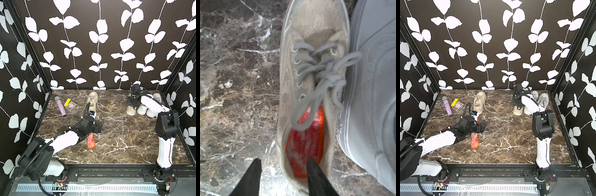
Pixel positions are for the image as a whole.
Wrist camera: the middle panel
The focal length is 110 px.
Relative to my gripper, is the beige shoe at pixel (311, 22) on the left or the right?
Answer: right
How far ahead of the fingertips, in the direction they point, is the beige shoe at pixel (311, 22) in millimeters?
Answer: 104 mm
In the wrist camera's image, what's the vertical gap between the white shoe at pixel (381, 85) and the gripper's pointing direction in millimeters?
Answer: up 56 mm
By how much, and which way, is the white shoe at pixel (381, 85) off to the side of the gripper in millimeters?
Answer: right 88 mm
